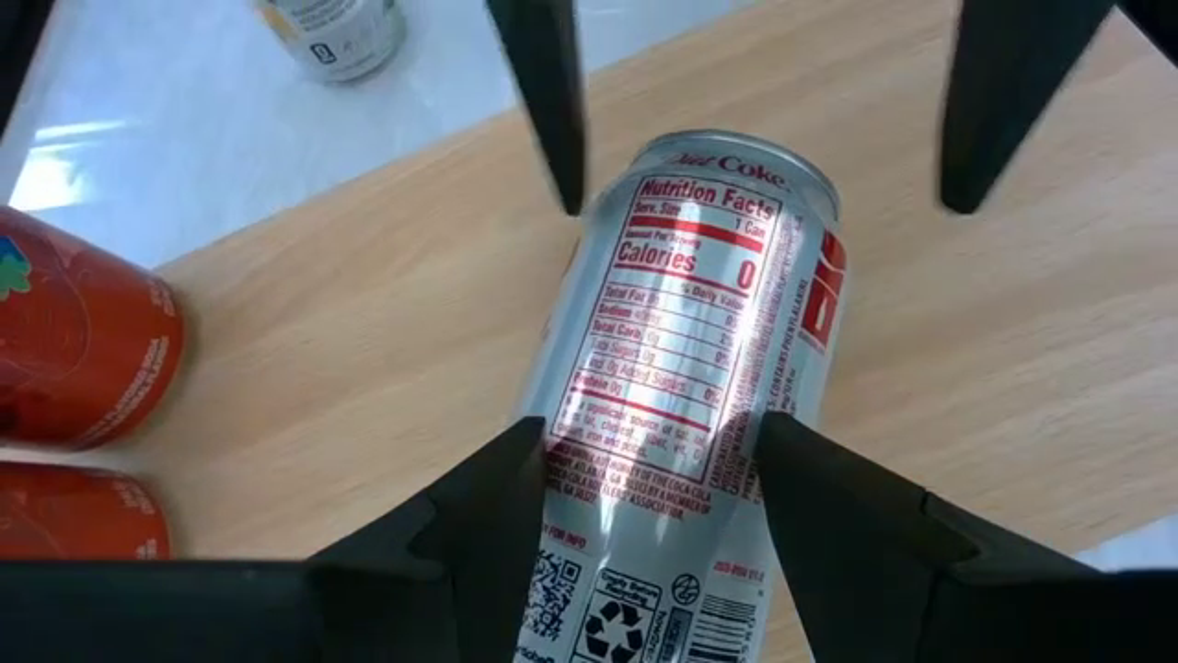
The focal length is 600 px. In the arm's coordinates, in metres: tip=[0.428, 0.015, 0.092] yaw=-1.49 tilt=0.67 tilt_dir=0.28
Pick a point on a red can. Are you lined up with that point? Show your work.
Red can: pixel (92, 323)
Where the gripper would land if it went straight down: (649, 441)
Error right in the image ~ -0.154 m
Error up in the image ~ 0.039 m
Image right, in the arm's axes = (cos(yaw), sin(yaw)) = (cos(-1.49), sin(-1.49)) = (0.081, -0.997)
Image up, in the arm's axes = (-sin(yaw), cos(yaw)) = (0.997, 0.081)
Move = error right * image right + error up * image up = -0.154 * (0.081, -0.997) + 0.039 * (0.997, 0.081) = (0.026, 0.157) m
New position = tip + move = (0.428, 0.015) + (0.026, 0.157) = (0.454, 0.172) m
Distance to move = sqrt(0.026**2 + 0.157**2) = 0.159 m
Lined up (within 0.02 m)? 0.159 >= 0.02, so no
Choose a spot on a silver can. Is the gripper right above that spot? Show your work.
Silver can: pixel (692, 325)
Where the gripper would land if it went straight down: (649, 441)
Error right in the image ~ 0.009 m
Error up in the image ~ 0.019 m
Image right, in the arm's axes = (cos(yaw), sin(yaw)) = (cos(-1.49), sin(-1.49)) = (0.081, -0.997)
Image up, in the arm's axes = (-sin(yaw), cos(yaw)) = (0.997, 0.081)
Move = error right * image right + error up * image up = 0.009 * (0.081, -0.997) + 0.019 * (0.997, 0.081) = (0.020, -0.007) m
New position = tip + move = (0.428, 0.015) + (0.020, -0.007) = (0.448, 0.008) m
Distance to move = sqrt(0.020**2 + (-0.007)**2) = 0.021 m
Lined up (within 0.02 m)? 0.021 >= 0.02, so no
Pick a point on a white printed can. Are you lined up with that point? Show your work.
White printed can: pixel (341, 35)
Where the gripper would land if it went straight down: (649, 441)
Error right in the image ~ -0.133 m
Error up in the image ~ 0.187 m
Image right, in the arm's axes = (cos(yaw), sin(yaw)) = (cos(-1.49), sin(-1.49)) = (0.081, -0.997)
Image up, in the arm's axes = (-sin(yaw), cos(yaw)) = (0.997, 0.081)
Move = error right * image right + error up * image up = -0.133 * (0.081, -0.997) + 0.187 * (0.997, 0.081) = (0.176, 0.148) m
New position = tip + move = (0.428, 0.015) + (0.176, 0.148) = (0.604, 0.163) m
Distance to move = sqrt(0.176**2 + 0.148**2) = 0.230 m
Lined up (within 0.02 m)? 0.230 >= 0.02, so no
